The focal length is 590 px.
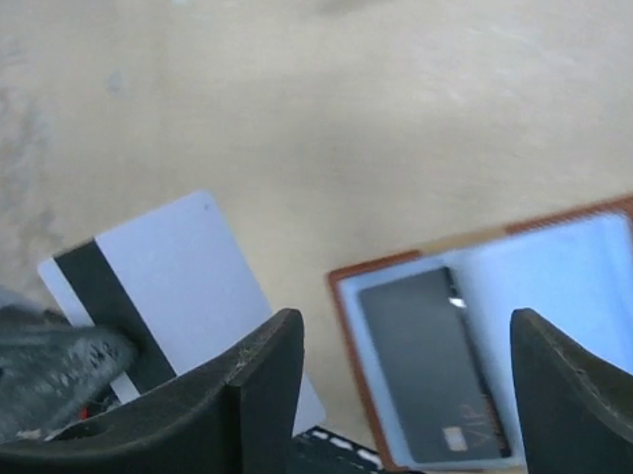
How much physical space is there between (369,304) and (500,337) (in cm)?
6.7

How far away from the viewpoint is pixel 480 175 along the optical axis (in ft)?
0.752

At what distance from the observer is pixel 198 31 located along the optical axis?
32.8cm

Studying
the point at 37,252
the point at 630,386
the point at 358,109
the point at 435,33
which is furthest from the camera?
the point at 37,252

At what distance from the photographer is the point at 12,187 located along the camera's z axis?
519mm

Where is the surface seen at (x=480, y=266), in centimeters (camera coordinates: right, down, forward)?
(6.5, 1.1, 22.6)

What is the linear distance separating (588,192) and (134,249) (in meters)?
0.153

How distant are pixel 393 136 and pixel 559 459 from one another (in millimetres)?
180

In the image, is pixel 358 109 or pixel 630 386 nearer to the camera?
pixel 630 386

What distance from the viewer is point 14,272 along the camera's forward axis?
554 mm

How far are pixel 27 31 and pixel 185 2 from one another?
179mm

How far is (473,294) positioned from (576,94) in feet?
0.280

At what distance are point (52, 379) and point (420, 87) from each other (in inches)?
6.60

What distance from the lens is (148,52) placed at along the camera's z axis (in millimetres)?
361

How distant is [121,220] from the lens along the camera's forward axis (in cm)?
41.8

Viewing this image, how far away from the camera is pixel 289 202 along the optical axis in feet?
1.006

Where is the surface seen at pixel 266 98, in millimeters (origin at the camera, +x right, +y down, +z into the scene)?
(-24, -69, 304)

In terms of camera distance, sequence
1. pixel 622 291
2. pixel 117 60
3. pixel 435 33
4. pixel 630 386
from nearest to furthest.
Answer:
pixel 630 386 < pixel 622 291 < pixel 435 33 < pixel 117 60

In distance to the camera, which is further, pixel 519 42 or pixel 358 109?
pixel 358 109

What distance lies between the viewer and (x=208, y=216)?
0.599 ft

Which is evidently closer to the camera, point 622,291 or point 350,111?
point 622,291

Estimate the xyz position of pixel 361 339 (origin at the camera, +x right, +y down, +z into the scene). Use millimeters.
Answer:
(22, 49, 278)

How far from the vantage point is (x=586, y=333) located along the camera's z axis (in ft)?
0.653
